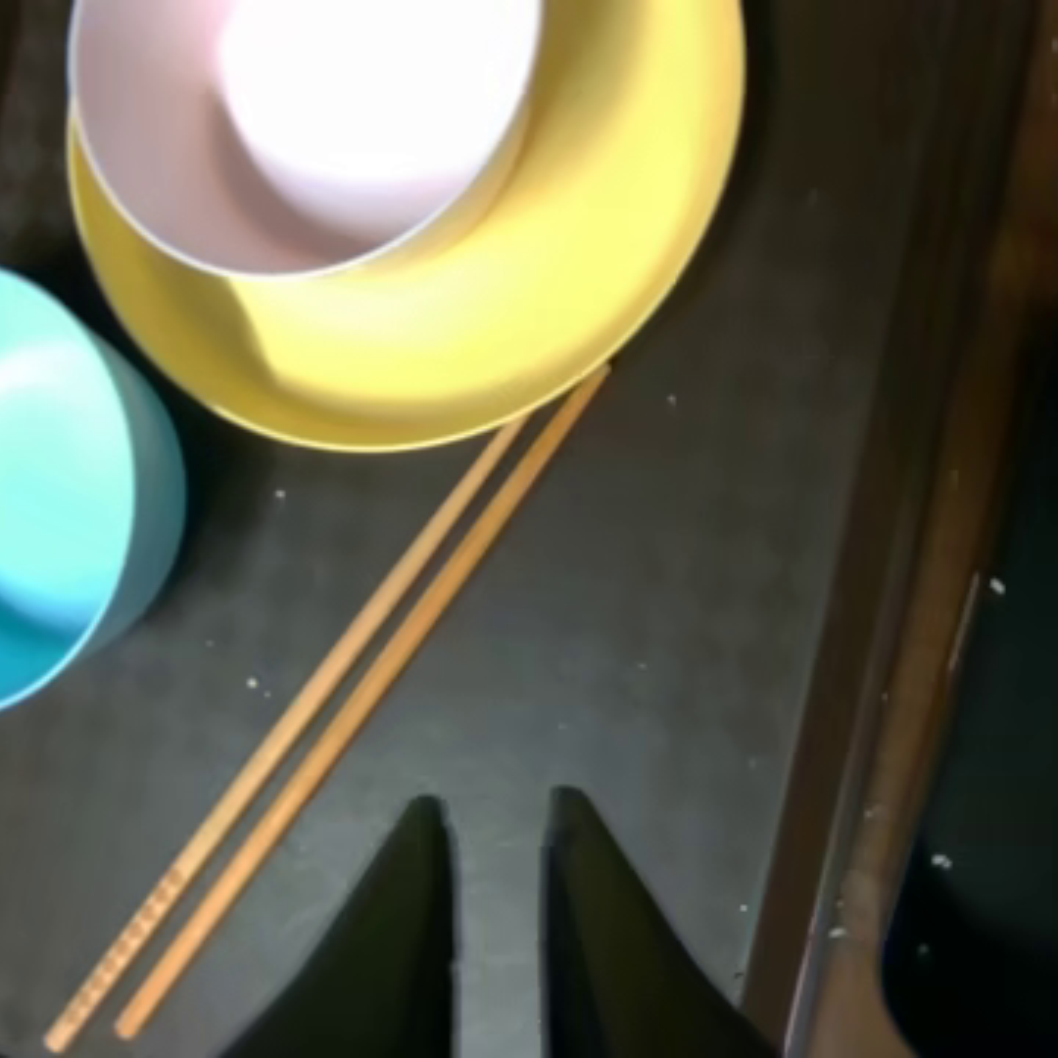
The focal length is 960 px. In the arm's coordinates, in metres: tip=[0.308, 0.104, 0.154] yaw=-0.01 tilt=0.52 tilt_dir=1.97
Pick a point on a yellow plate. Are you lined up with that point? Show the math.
Yellow plate: pixel (386, 357)
Going straight down, the gripper lands at: (619, 685)
Error right in the picture: about -0.064 m
Error up in the picture: about 0.088 m
Picture right, in the arm's axes = (cos(yaw), sin(yaw)) = (cos(-0.01), sin(-0.01)) = (1.000, -0.010)
Picture up, in the arm's axes = (-sin(yaw), cos(yaw)) = (0.010, 1.000)
Move = error right * picture right + error up * picture up = -0.064 * (1.000, -0.010) + 0.088 * (0.010, 1.000) = (-0.063, 0.089) m
Target = tip + move = (0.308, 0.104) + (-0.063, 0.089) = (0.245, 0.193) m
Length of the move = sqrt((-0.063)^2 + 0.089^2) = 0.109 m
Lined up (within 0.02 m)? 0.109 >= 0.02, so no
